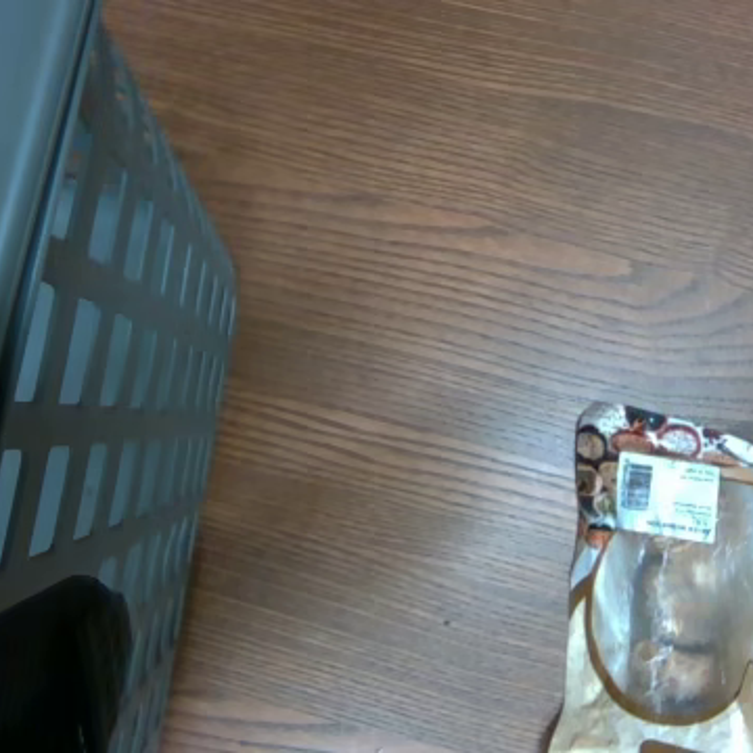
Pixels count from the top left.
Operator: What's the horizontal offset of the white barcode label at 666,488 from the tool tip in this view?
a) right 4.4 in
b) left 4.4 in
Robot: a
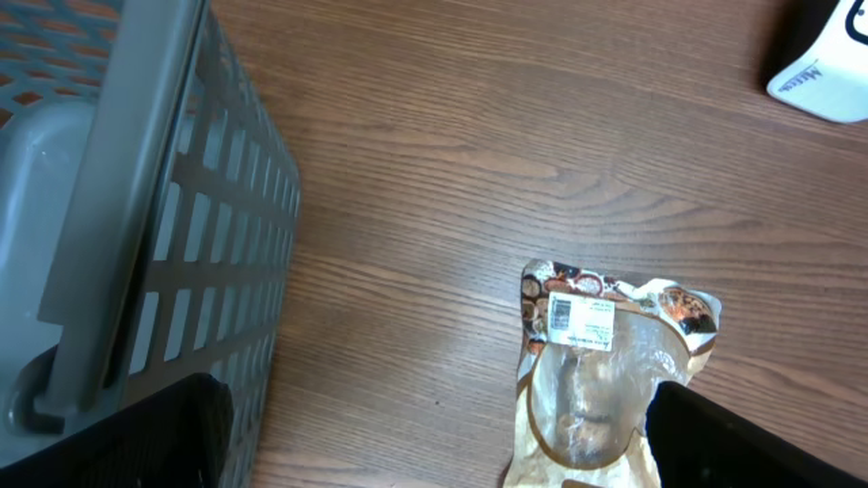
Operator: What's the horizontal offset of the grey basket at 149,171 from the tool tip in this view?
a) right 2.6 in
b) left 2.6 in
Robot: b
